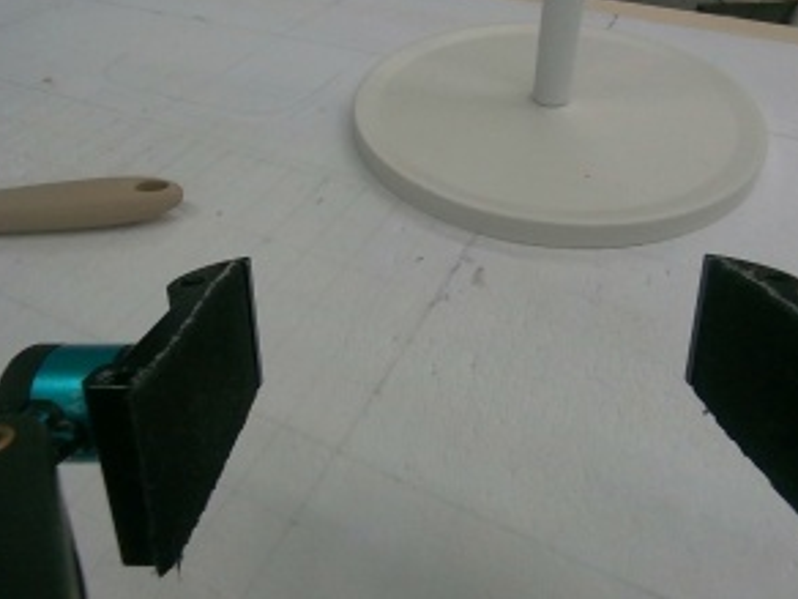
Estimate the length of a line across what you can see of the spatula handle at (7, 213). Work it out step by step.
True size ≈ 1.8 cm
Edge pixels: (5, 189), (9, 233)
Size in pixels = √((9 - 5)² + (233 - 189)²) = 44 px
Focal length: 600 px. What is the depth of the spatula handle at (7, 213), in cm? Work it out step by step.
Depth = focal length × true size / size in pixels = 600 × 1.8 / 44 = 24.5 cm
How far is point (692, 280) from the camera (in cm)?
22.7
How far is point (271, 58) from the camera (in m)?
0.378
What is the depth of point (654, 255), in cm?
23.7
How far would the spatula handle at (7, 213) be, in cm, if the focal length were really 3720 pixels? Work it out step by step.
Depth = focal length × true size / size in pixels = 3720 × 1.8 / 44 = 152.2 cm
